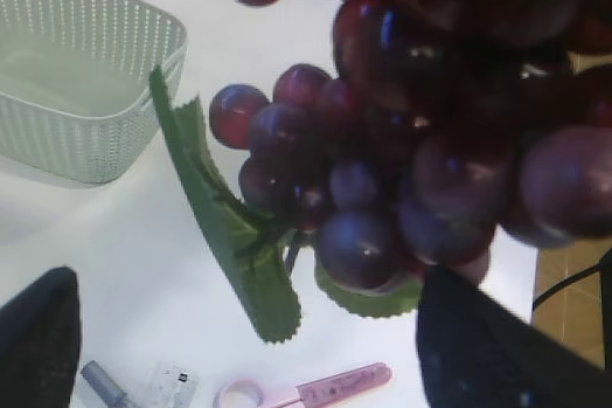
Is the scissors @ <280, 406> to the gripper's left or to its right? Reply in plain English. For alignment with the scissors @ <280, 406>, the direction of travel is right.
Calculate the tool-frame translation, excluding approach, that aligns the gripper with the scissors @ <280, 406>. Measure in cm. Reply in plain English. The sideways and vertical offset from the gripper's axis to the scissors @ <280, 406> is 2 centimeters right and 21 centimeters down.
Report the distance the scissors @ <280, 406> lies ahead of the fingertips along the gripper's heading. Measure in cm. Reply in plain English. Along the gripper's pointing direction, the scissors @ <280, 406> lies ahead of the fingertips by 19 centimeters.
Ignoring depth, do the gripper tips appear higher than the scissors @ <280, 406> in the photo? Yes.
